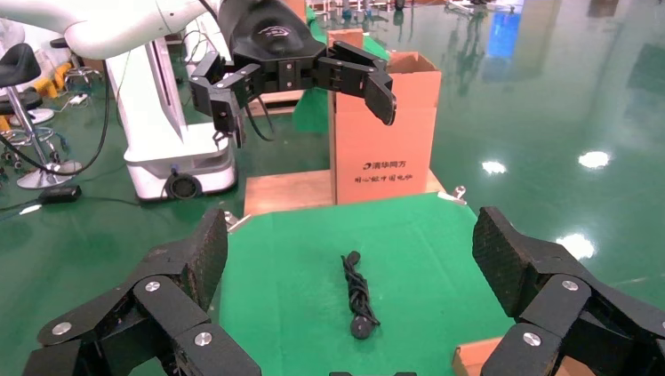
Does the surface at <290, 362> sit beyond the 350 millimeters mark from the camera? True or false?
True.

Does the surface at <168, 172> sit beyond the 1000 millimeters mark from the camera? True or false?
True.

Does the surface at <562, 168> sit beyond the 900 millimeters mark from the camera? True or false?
True.

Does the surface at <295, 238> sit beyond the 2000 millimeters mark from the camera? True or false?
False.

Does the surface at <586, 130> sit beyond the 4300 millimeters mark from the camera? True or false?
False.

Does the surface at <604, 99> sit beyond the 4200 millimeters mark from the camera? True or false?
False.

